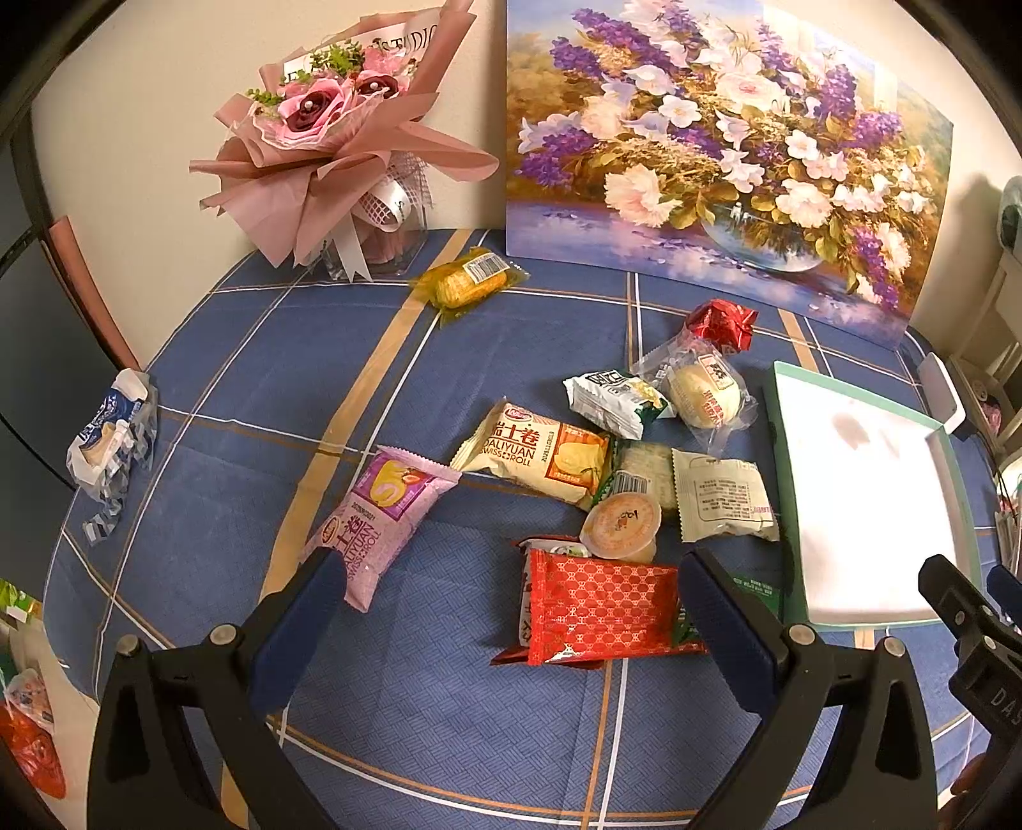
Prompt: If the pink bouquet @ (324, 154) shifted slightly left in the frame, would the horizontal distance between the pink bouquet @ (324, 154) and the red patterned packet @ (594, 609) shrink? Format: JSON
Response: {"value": "no"}

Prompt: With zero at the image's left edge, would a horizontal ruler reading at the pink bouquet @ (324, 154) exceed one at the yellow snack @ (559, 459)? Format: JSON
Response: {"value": "no"}

